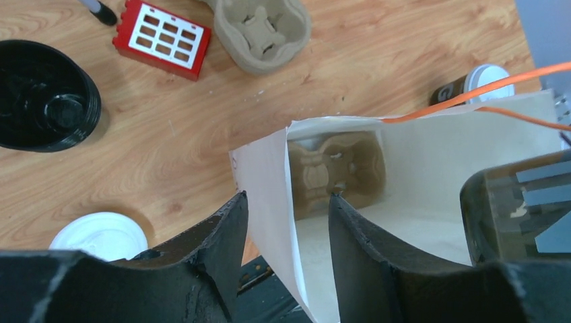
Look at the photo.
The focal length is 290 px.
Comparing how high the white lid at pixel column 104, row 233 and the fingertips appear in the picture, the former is lower.
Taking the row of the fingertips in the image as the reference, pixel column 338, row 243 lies below it.
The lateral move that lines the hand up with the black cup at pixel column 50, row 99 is 25 cm to the left.
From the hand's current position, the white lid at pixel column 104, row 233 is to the left.
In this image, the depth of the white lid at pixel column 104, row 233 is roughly 33 cm.
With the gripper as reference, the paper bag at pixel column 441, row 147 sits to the right.
